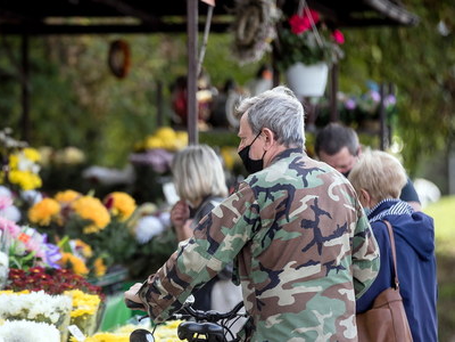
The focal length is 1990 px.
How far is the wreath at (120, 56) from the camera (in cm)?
2048.4
